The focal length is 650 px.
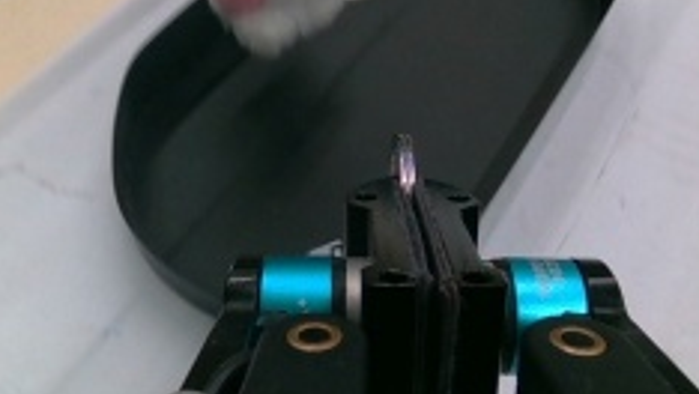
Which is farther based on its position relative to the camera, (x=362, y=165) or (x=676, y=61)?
(x=676, y=61)

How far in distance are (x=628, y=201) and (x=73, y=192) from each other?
23.6 cm

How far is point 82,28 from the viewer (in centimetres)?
33.2

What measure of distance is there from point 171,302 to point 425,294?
0.184 meters

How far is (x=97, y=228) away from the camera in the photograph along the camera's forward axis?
259 mm

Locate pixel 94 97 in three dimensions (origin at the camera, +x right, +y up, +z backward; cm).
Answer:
(-11.6, 4.5, -29.2)

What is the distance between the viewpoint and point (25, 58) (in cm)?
32.0

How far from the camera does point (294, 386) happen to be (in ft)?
0.211

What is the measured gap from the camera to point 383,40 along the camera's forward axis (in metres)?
0.320

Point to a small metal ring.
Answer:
[401,162]

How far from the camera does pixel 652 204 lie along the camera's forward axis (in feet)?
0.930

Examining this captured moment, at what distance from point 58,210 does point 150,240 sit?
4.2cm

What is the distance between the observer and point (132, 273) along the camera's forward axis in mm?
251

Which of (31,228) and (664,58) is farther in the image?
(664,58)

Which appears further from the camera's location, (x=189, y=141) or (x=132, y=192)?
(x=189, y=141)

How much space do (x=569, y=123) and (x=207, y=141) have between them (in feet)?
0.542

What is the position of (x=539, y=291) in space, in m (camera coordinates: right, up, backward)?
(0.025, -0.012, -0.084)

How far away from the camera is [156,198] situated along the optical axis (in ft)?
0.871
